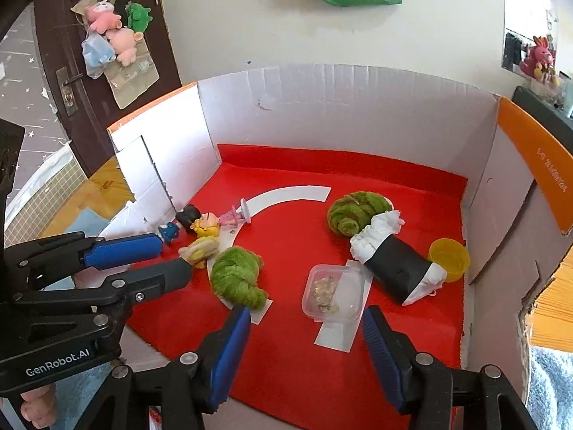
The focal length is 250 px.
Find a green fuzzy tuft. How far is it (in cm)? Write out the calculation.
Pixel: (236, 267)
Edges: (231, 302), (253, 253)
Size in pixels = √((253 − 231)² + (302 − 253)²) = 54 px
Real size ≈ 3.3 cm
Distance from the camera = focal length × real size / size in pixels = 250 × 3.3 / 54 = 15.3 cm
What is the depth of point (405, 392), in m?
0.062
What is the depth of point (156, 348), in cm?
12.9
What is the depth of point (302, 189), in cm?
22.2
